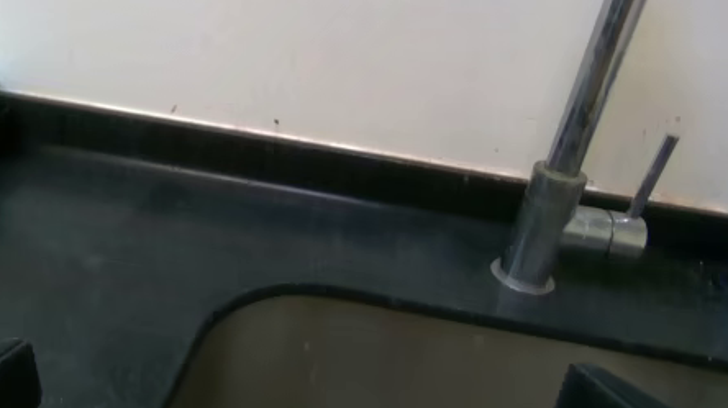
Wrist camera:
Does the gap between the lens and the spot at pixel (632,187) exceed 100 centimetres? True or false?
false
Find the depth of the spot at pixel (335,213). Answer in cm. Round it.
47 centimetres
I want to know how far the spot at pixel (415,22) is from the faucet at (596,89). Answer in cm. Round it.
17 centimetres
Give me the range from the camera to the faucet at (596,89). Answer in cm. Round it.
36 centimetres
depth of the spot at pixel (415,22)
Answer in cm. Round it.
47 centimetres
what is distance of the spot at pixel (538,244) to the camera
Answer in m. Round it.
0.41 metres
